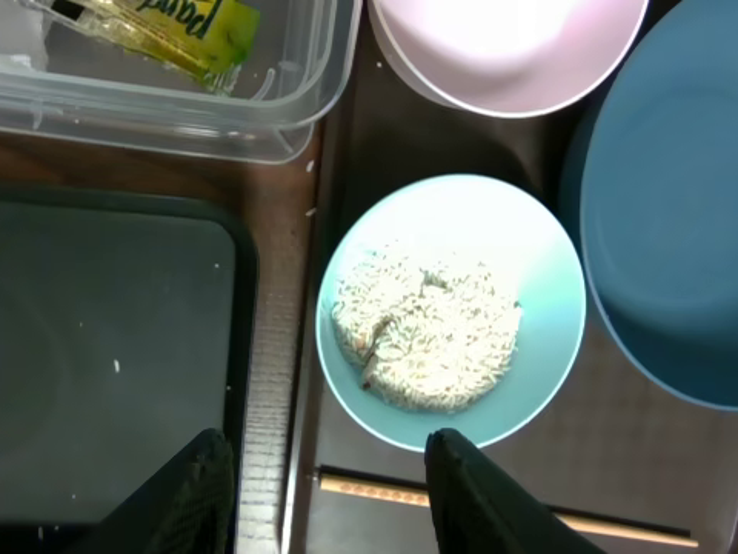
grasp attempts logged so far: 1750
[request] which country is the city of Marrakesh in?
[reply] Morocco
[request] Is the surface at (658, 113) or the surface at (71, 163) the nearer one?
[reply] The surface at (71, 163)
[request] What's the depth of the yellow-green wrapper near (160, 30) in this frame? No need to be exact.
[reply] 20 centimeters
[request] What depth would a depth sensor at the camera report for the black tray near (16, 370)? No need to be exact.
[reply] 22 centimeters
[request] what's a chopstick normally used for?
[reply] It's used, usually in a pair, to pick up and eat food.
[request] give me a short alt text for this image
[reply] Gripper above a bowl of white grains
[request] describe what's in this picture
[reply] A top-down view of a light-blue bowl of rice-like grains, with other bowls, a dark tray, a clear plastic container and a thin wooden stick around it, and two dark gripper fingers at the bottom edge.
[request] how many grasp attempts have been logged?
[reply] 1750 grasp attempts
